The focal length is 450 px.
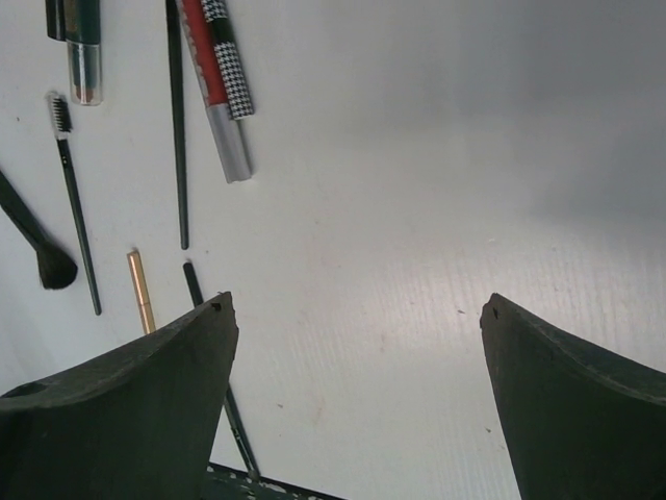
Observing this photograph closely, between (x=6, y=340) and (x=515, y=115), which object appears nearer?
(x=515, y=115)

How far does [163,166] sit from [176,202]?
2.3 centimetres

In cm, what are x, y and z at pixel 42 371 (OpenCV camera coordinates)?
(-31.8, 13.3, 51.1)

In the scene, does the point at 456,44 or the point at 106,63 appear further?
the point at 106,63

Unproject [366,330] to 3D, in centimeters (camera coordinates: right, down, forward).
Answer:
(1.8, 4.3, 23.7)

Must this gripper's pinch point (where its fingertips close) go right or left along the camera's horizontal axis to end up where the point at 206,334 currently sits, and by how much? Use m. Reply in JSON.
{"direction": "left", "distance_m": 0.042}

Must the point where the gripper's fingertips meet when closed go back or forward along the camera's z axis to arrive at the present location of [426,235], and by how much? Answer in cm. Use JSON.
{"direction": "forward", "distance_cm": 5.0}

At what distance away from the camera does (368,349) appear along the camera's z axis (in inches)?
9.45

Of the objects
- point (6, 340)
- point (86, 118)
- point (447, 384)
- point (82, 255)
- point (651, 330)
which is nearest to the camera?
point (651, 330)

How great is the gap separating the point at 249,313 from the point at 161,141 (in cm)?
11.6

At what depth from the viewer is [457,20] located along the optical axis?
162 millimetres

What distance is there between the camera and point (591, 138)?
0.494ft

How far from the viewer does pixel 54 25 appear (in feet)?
0.89

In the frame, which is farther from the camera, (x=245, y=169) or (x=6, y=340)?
(x=6, y=340)

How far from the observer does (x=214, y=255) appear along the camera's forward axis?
28.4 centimetres

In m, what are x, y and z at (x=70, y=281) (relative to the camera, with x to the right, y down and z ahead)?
(-0.221, 0.027, 0.391)

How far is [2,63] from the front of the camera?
340 mm

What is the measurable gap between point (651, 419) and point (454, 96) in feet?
0.46

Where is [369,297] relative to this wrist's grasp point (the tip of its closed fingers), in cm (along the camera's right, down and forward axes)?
(1.0, 0.7, 7.9)

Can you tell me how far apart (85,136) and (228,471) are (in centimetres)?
27.3

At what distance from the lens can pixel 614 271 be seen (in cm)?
16.0

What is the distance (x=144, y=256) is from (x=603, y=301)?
28.7 centimetres

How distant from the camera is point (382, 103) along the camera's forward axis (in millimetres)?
189

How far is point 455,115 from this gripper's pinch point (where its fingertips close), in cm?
8.4

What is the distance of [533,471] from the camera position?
0.10m

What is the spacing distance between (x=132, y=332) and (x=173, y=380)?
0.30 metres

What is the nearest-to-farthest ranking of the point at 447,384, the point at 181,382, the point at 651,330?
the point at 181,382
the point at 651,330
the point at 447,384
